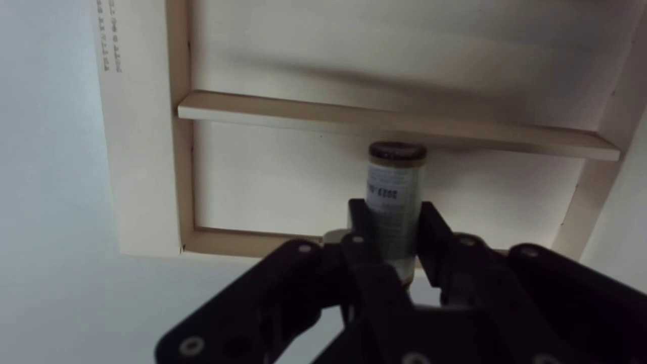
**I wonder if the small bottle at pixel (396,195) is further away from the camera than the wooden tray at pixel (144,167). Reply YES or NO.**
NO

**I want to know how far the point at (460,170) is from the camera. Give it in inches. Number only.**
8.9

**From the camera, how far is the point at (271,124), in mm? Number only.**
179

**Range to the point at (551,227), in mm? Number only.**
247

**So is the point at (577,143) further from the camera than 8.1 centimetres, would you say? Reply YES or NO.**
YES

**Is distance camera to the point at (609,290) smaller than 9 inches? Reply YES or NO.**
YES

